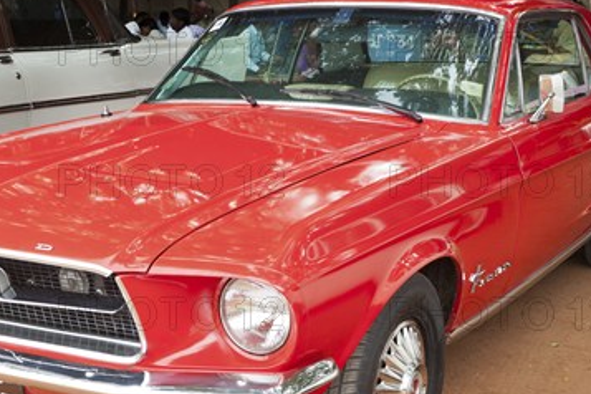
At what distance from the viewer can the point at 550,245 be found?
3919 millimetres

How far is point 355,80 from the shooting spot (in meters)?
3.70

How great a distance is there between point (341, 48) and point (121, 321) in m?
1.81

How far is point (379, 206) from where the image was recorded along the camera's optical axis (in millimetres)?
2651

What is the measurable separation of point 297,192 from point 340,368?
54 centimetres

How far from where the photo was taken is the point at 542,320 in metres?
4.55

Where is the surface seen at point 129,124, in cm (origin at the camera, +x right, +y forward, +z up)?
(-70, 366, 30)

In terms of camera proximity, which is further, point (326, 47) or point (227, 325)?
point (326, 47)

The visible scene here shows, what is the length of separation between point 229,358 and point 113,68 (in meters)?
4.15

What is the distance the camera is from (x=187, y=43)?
708cm

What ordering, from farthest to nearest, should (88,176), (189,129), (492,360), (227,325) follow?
(492,360) > (189,129) > (88,176) > (227,325)

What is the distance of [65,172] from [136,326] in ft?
2.56

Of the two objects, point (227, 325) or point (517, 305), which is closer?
point (227, 325)

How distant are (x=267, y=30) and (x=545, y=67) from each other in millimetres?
1295

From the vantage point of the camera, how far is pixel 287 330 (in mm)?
2287

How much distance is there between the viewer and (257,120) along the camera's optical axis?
3.53 m

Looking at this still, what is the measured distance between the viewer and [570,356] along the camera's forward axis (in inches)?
162

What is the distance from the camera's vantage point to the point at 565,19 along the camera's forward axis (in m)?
4.54

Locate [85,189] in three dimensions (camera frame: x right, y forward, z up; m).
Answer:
(-0.66, 2.72, 0.02)

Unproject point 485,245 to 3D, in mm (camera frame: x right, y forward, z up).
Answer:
(682, 3217, -177)

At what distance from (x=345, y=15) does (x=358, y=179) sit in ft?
4.27

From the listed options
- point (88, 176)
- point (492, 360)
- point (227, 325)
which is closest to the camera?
point (227, 325)
